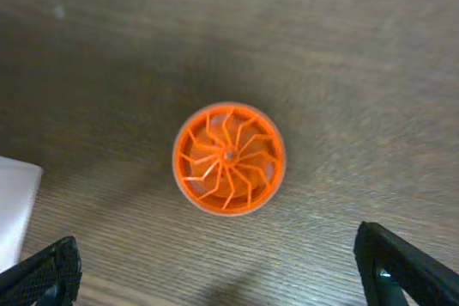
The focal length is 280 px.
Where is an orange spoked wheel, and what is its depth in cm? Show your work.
Position in the image: (229, 154)
Edge pixels: (172, 159), (285, 159)
Size in the image = 285 − 172 = 113 px
Physical size ≈ 5.1 cm
Distance from the camera = focal length × physical size / size in the image = 280 × 5.1 / 113 = 12.6 cm
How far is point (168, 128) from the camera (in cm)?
15.4
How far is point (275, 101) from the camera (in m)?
0.151
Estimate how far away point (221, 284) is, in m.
0.145
